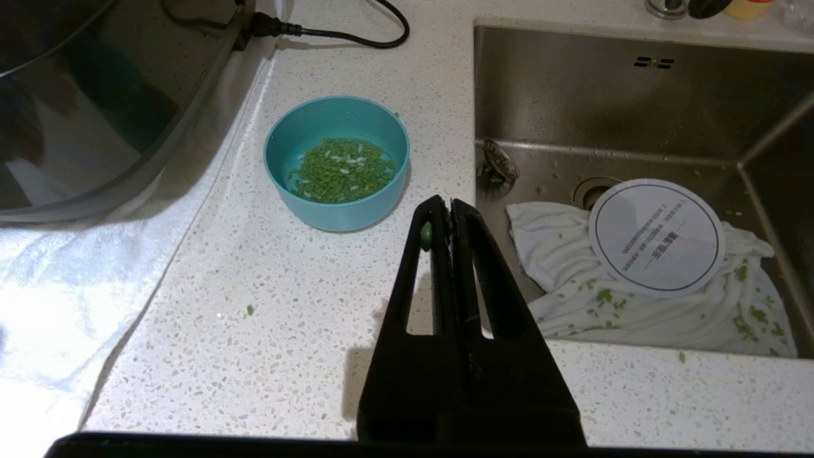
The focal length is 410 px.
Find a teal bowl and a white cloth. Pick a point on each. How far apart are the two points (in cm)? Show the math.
Teal bowl: at (338, 116), depth ≈ 36.0 cm
White cloth: at (727, 319), depth ≈ 54.0 cm
Gap in the image plane ≈ 53.6 cm
Depth gap = 54.0 − 36.0 = 18.0 cm
Distance = √(gap in the image plane² + depth gap²) = √(53.6² + 18.0²) = 56.5 cm
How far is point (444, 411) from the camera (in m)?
0.067
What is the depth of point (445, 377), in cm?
7.4
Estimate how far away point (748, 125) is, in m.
0.605
